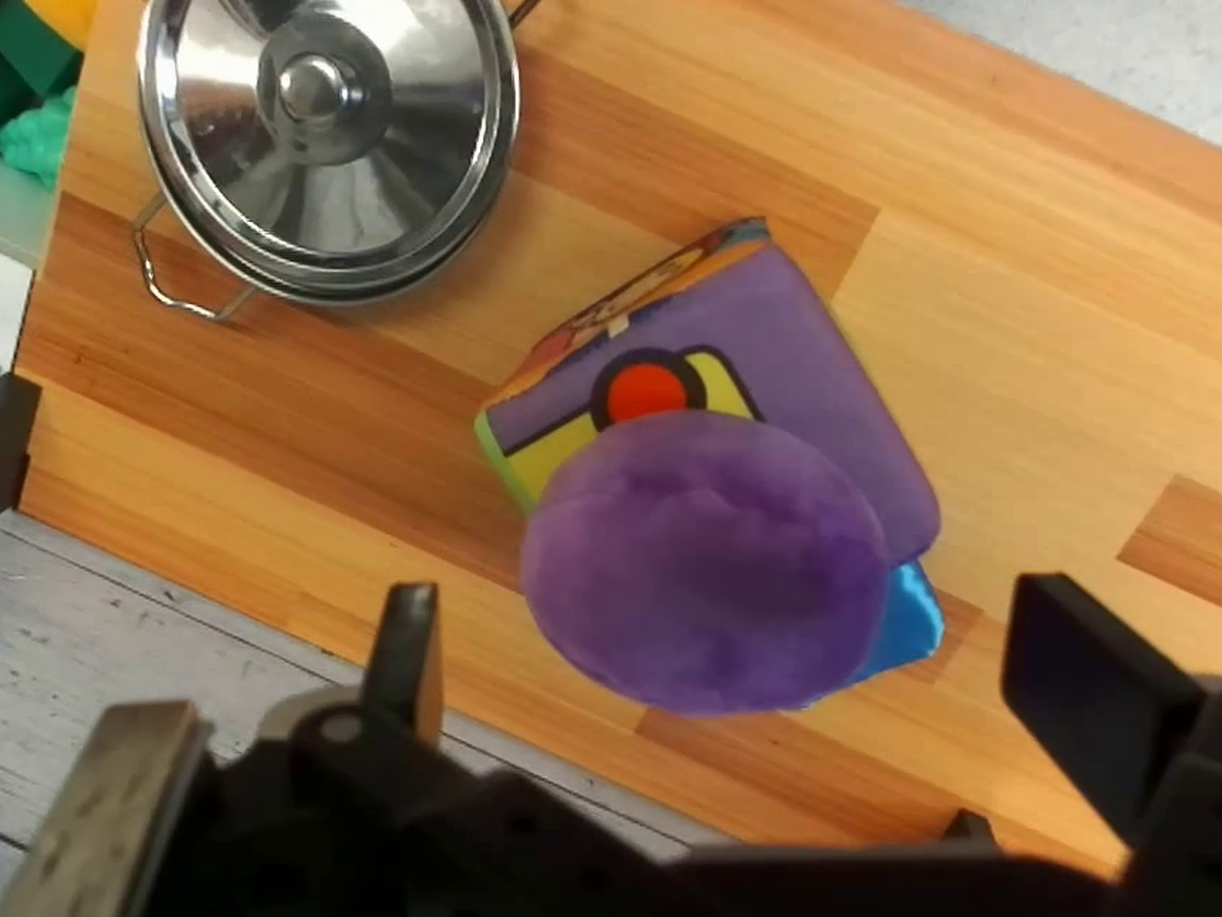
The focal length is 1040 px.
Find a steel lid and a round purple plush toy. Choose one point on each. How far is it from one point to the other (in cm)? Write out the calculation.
Steel lid: at (328, 104), depth: about 26.6 cm
Round purple plush toy: at (702, 545), depth: about 17.6 cm
Difference in the image plane: about 13.8 cm
Depth difference = 26.6 - 17.6 = 9.0 cm
Distance = sqrt(difference in the image plane^2 + depth difference^2) = sqrt(13.8^2 + 9.0^2) = 16.5 cm
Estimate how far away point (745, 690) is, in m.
0.182
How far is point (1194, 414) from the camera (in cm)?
28.3
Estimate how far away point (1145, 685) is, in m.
0.126
